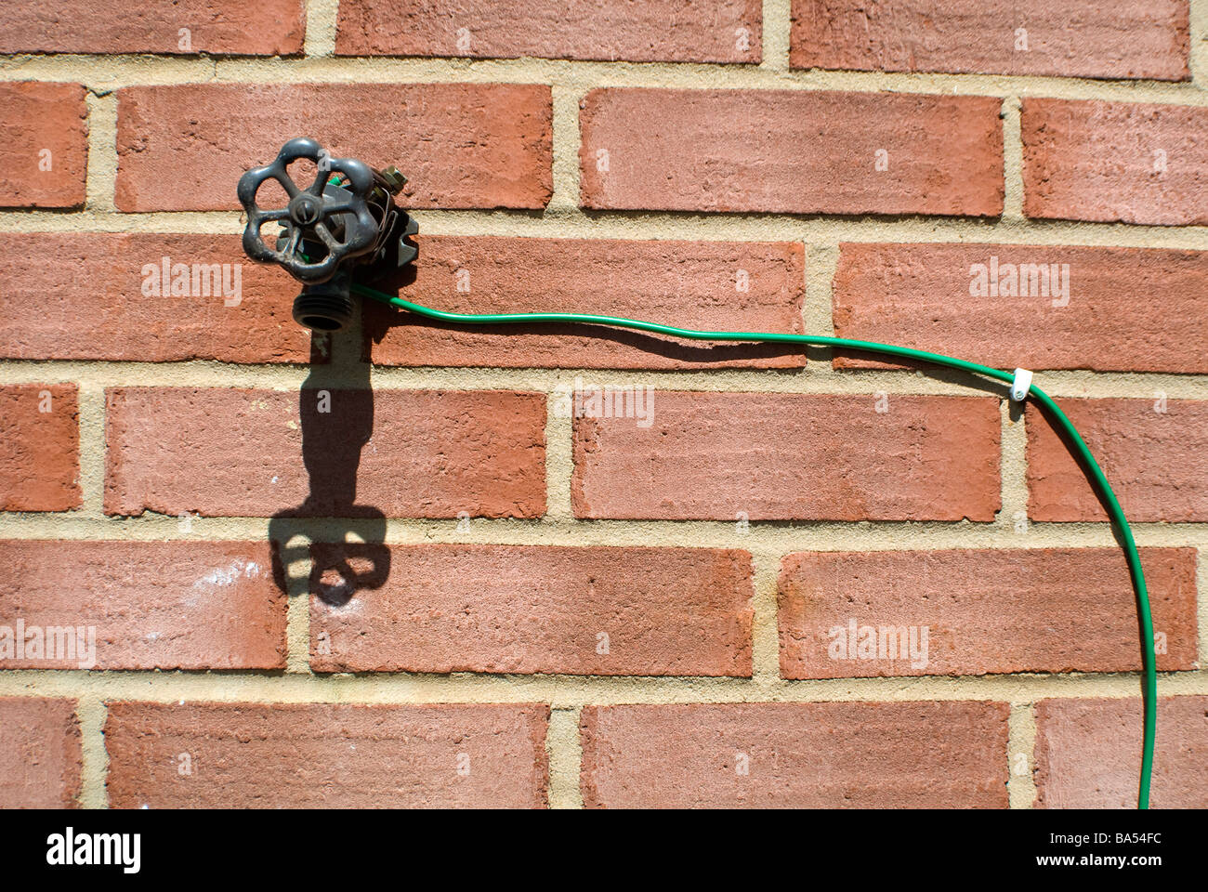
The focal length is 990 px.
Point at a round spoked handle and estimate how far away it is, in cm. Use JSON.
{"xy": [310, 210], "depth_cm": 41.4}
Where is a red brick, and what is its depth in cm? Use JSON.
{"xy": [337, 452], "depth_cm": 46.6}
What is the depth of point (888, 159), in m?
0.476
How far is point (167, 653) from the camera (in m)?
0.464
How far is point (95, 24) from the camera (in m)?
0.474
